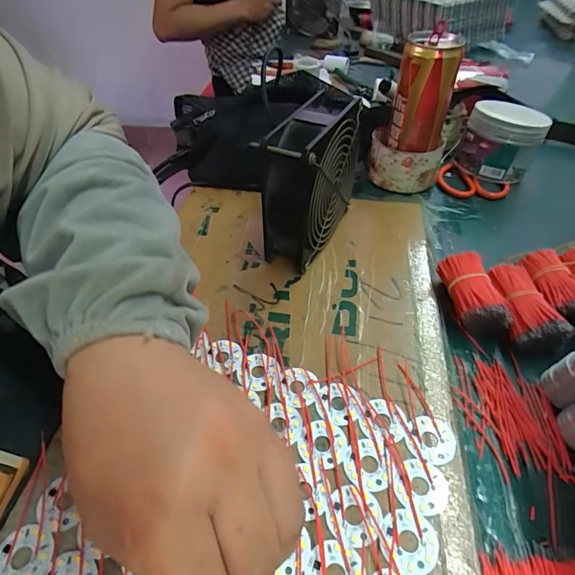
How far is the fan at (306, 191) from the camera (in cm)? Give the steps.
Edges: (315, 94), (304, 270)
Real size ≈ 16.1 cm
Size in the image = √((315 - 304)² + (270 - 94)²) = 176 px
Focal length ≈ 400 px
Depth = focal length × real size / size in the image = 400 × 16.1 / 176 = 36.6 cm
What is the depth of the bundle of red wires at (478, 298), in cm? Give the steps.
Edges: (454, 254), (494, 334)
Real size ≈ 7.3 cm
Size in the image = √((494 - 454)² + (334 - 254)²) = 89 px
Depth = focal length × real size / size in the image = 400 × 7.3 / 89 = 32.8 cm
